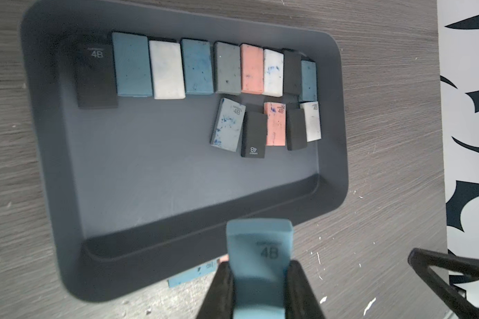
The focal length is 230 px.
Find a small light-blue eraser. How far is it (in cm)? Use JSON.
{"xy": [197, 60], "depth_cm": 21.0}
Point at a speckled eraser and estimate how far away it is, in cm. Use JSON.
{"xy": [164, 51], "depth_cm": 19.6}
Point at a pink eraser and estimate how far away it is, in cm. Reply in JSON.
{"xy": [273, 108], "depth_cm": 25.4}
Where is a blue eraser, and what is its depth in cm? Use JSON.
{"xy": [259, 240], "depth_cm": 8.0}
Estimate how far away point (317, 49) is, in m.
0.275
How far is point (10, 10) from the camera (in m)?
0.157
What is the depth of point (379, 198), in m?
0.384
